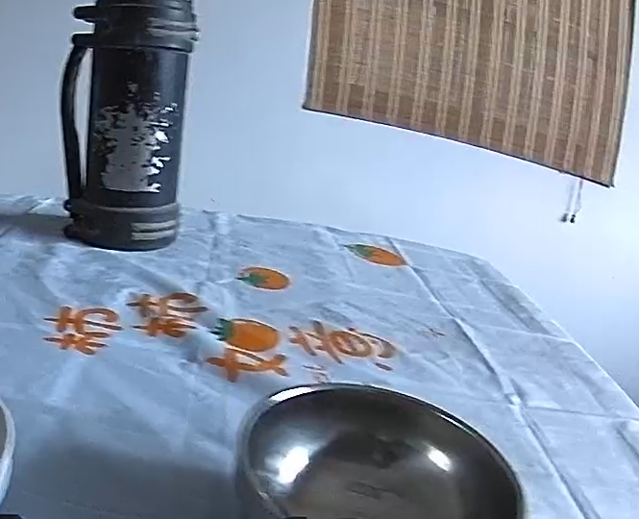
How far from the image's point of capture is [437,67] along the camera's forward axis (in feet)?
6.26

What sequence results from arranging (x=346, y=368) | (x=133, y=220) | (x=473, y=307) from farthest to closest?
(x=473, y=307)
(x=133, y=220)
(x=346, y=368)

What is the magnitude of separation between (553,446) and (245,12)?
1.68 meters

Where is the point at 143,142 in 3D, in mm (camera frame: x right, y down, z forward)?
(-177, -126, 594)

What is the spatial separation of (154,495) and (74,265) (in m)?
0.34

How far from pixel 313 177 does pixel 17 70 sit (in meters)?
1.04

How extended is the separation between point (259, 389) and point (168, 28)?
0.39 meters

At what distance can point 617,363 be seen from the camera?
222.8 centimetres

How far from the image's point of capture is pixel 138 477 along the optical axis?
27.5 centimetres

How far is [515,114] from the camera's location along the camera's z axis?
77.04 inches

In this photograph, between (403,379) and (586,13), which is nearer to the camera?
(403,379)

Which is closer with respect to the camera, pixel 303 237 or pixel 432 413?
pixel 432 413

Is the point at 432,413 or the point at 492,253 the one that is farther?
the point at 492,253

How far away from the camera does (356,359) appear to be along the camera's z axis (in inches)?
18.29

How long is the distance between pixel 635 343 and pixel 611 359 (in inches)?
5.30

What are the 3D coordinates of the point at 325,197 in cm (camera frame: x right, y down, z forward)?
(2.4, -20.4, 196.5)

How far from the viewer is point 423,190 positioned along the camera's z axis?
1.99 m

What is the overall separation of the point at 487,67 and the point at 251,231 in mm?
1467

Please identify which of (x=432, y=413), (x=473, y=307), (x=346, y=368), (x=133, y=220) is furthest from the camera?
(x=473, y=307)

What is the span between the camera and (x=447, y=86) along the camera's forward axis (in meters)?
1.93

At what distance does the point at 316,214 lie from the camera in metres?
1.98

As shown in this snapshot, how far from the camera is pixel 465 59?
6.237 feet

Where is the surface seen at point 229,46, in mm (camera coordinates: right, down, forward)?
(-248, -683, 1792)
